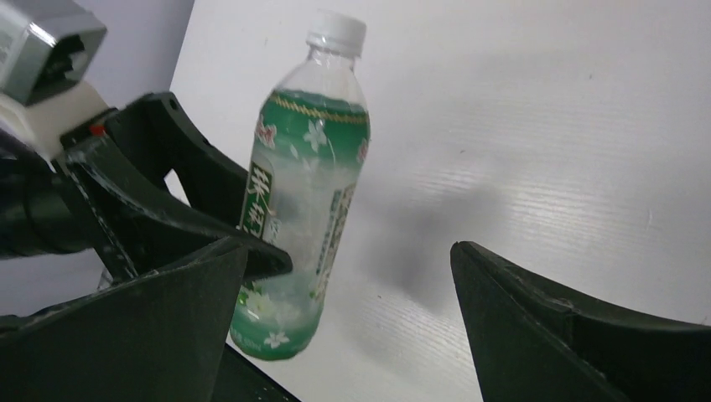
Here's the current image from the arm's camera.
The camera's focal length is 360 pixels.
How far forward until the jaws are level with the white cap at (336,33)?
9.8 centimetres
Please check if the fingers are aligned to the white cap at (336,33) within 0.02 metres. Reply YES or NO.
NO
